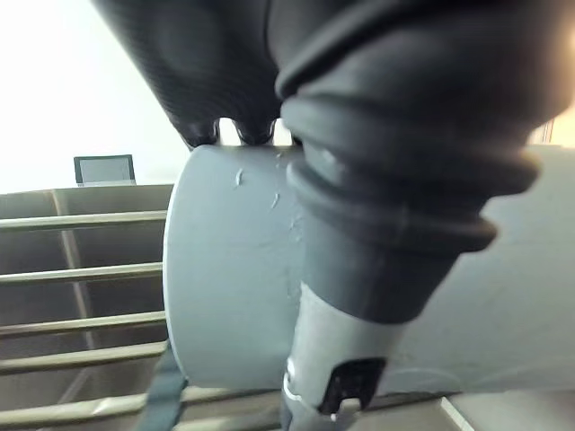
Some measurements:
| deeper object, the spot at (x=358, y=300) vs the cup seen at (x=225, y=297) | The cup seen at (x=225, y=297) |
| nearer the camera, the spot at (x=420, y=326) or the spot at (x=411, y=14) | The spot at (x=411, y=14) |
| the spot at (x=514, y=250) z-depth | 8.2 centimeters |
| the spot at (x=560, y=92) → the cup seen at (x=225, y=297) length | 9.1 centimeters |
